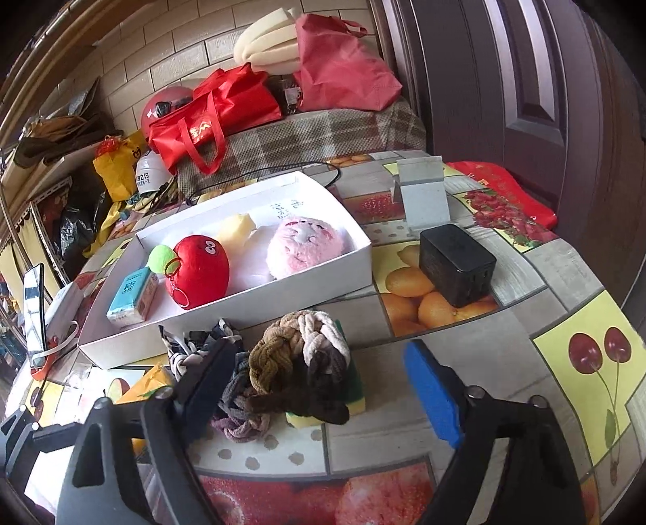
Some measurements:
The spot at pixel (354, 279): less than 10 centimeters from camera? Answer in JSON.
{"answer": false}
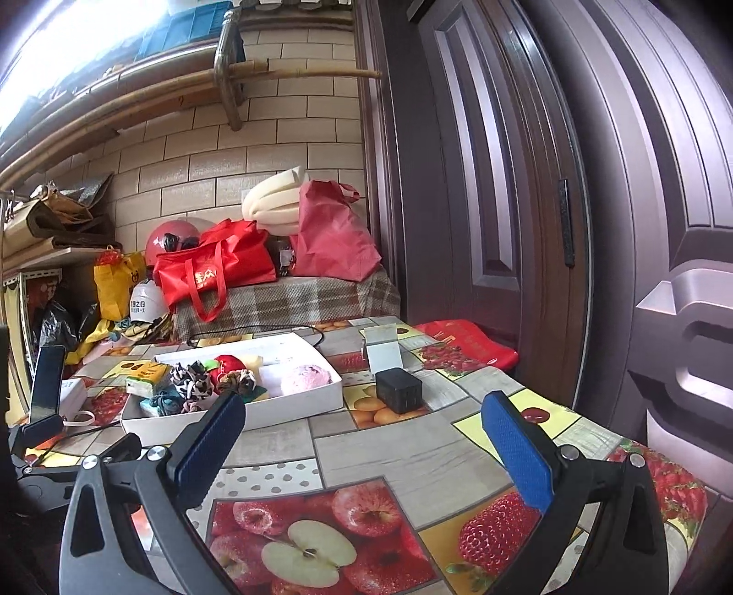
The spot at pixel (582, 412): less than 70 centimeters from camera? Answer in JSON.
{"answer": true}
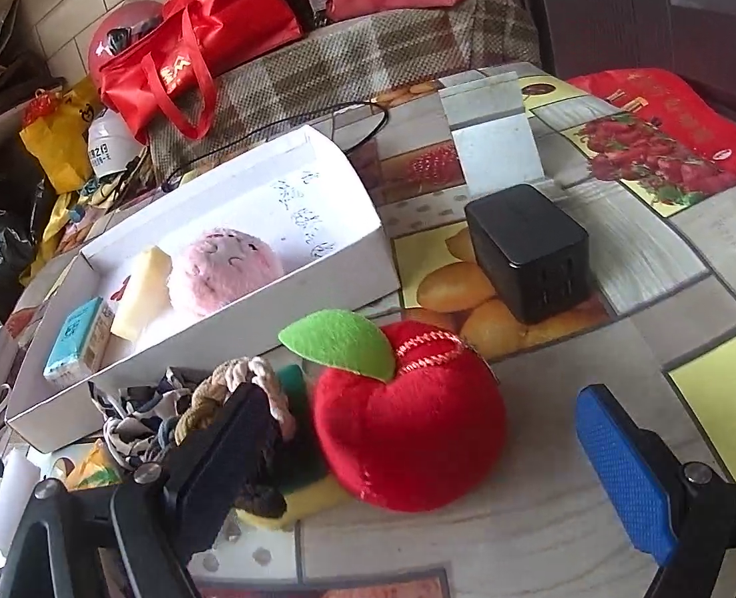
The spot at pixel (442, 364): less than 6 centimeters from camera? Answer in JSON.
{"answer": false}
